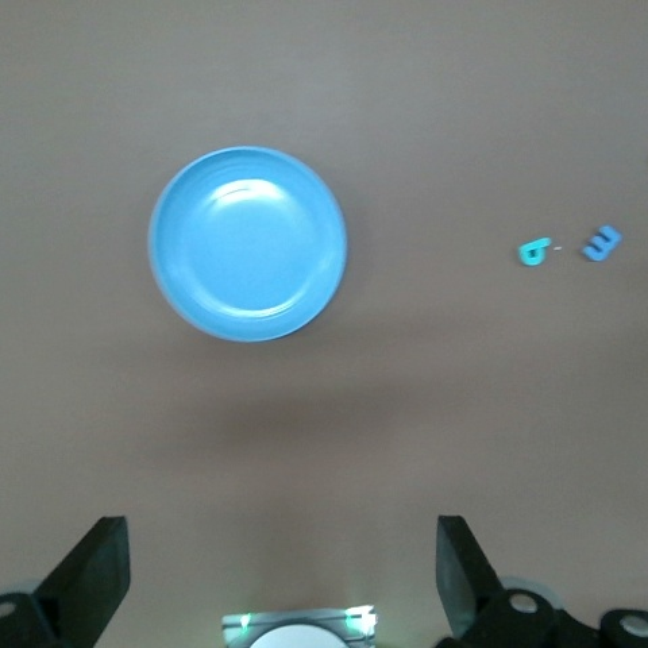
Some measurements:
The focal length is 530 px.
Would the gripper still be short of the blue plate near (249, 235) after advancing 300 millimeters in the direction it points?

Yes

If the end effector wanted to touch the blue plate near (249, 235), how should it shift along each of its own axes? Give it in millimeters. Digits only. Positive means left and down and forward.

[62, -127, 396]

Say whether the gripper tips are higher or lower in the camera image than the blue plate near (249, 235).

Lower

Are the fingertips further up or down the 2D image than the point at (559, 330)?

Down

